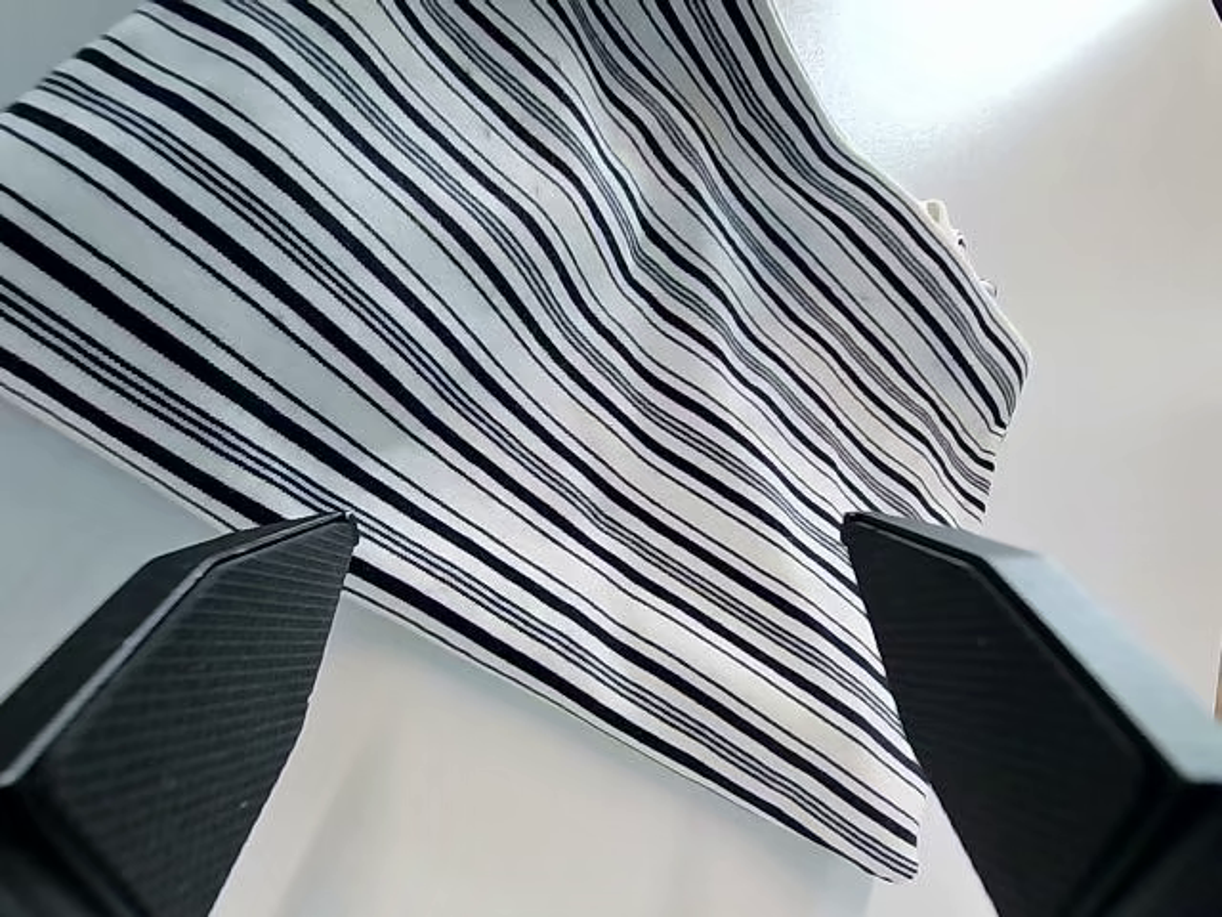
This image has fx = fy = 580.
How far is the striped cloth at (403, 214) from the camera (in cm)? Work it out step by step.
Actual size ~ 27.8 cm
Endpoints: (87, 45), (974, 521)
Apparent size = sqrt((974 - 87)**2 + (521 - 45)**2) = 1007 px
Distance from the camera = focal length * actual size / apparent size = 580 * 27.8 / 1007 = 16.0 cm
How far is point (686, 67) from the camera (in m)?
0.172
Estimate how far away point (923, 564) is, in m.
0.076
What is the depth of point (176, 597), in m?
0.061
